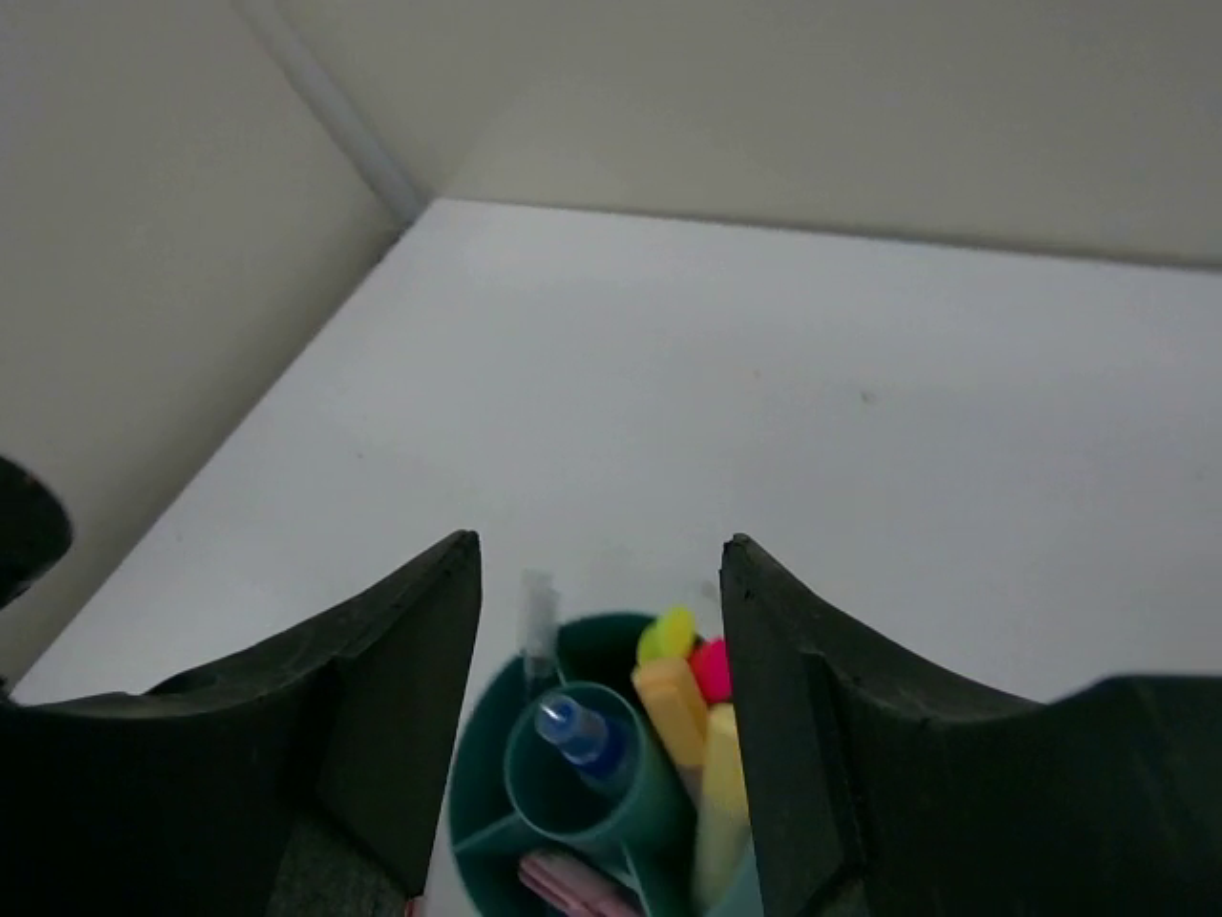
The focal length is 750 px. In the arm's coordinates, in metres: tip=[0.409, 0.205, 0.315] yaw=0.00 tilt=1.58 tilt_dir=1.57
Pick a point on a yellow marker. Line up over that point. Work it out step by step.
Yellow marker: pixel (663, 682)
Going straight down, the gripper lands at: (825, 867)
Error right in the picture ≈ -0.037 m
Error up in the picture ≈ 0.043 m
Picture right, in the arm's axes = (cos(yaw), sin(yaw)) = (cos(0.00), sin(0.00)) = (1.000, 0.000)
Picture up, in the arm's axes = (-sin(yaw), cos(yaw)) = (0.000, 1.000)
Move = error right × picture right + error up × picture up = -0.037 × (1.000, 0.000) + 0.043 × (0.000, 1.000) = (-0.037, 0.043) m
Goal = tip + move = (0.409, 0.205) + (-0.037, 0.043) = (0.372, 0.248) m
Length of the move = √((-0.037)² + 0.043²) = 0.057 m
Already lined up (within 0.02 m)? 0.057 ≥ 0.02, so no
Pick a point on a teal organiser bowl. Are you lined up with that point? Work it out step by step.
Teal organiser bowl: pixel (638, 839)
Going straight down, the gripper lands at: (825, 867)
Error right in the picture ≈ -0.064 m
Error up in the picture ≈ -0.003 m
Picture right, in the arm's axes = (cos(yaw), sin(yaw)) = (cos(0.00), sin(0.00)) = (1.000, 0.000)
Picture up, in the arm's axes = (-sin(yaw), cos(yaw)) = (0.000, 1.000)
Move = error right × picture right + error up × picture up = -0.064 × (1.000, 0.000) + (-0.003) × (0.000, 1.000) = (-0.064, -0.003) m
Goal = tip + move = (0.409, 0.205) + (-0.064, -0.003) = (0.345, 0.202) m
Length of the move = √((-0.064)² + (-0.003)²) = 0.064 m
Lined up (within 0.02 m)? 0.064 ≥ 0.02, so no
